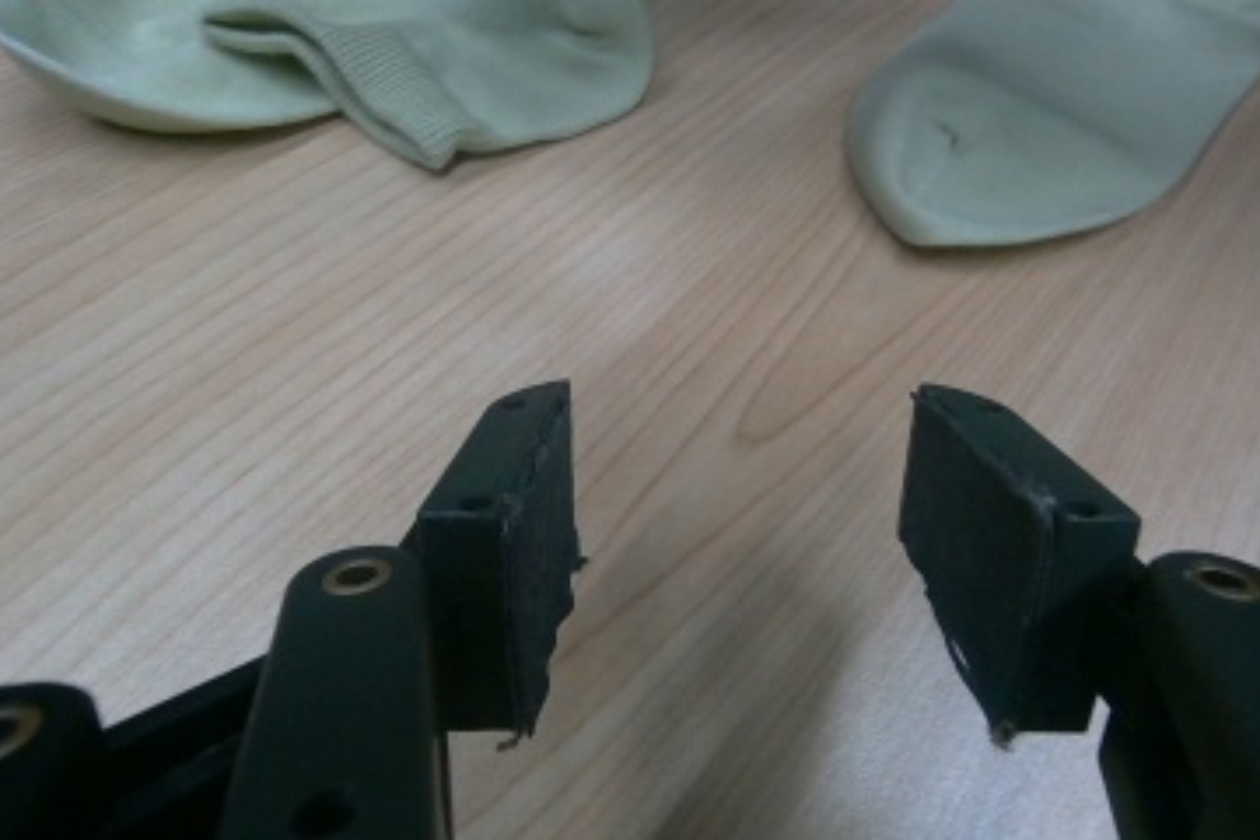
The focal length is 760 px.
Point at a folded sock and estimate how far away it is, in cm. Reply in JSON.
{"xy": [439, 57], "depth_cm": 17.7}
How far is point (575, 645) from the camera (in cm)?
11.1
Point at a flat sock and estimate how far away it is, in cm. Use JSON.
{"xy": [1065, 117], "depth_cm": 18.6}
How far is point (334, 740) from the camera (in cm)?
5.0
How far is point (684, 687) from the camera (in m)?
0.11
